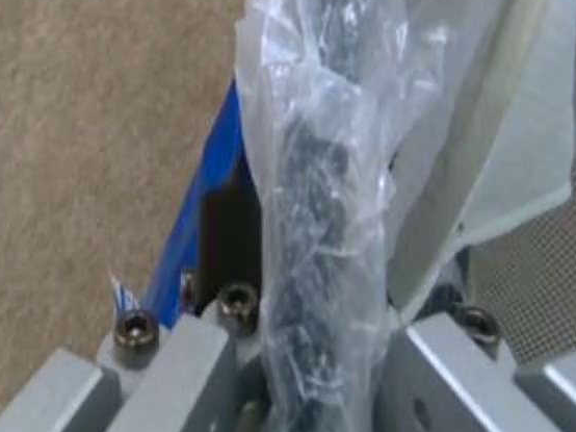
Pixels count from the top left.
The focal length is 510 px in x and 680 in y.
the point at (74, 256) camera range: 35.2 cm
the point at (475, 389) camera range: 7.8 cm
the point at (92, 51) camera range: 39.1 cm
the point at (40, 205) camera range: 35.6 cm
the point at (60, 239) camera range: 35.3 cm
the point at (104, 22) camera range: 39.9 cm
